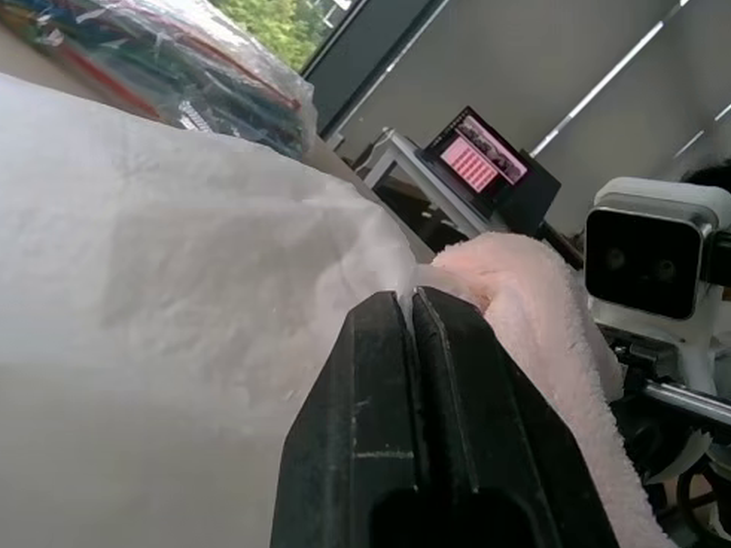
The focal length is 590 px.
Guess how far the spot at pixel (687, 392) is from the lens.
Answer:
about 19.6 cm
Distance from camera: which is greater, the spot at pixel (231, 60) or the spot at pixel (584, 425)?
Answer:
the spot at pixel (231, 60)
Could you estimate how far the spot at pixel (82, 64) is from the camera?
Answer:
about 39.4 cm
Of the spot at pixel (563, 462) and the spot at pixel (703, 358), which is a longer way from the camera?
Answer:
the spot at pixel (703, 358)
Tell me the distance between the camera and the spot at pixel (180, 52).
Answer:
about 43.9 cm
Find the distance between the spot at pixel (584, 425) and the spot at pixel (687, 392).
Answer:
about 12.8 cm
Can you estimate how far the spot at pixel (703, 358) is from the spot at pixel (231, 60)?
Answer:
about 45.0 cm
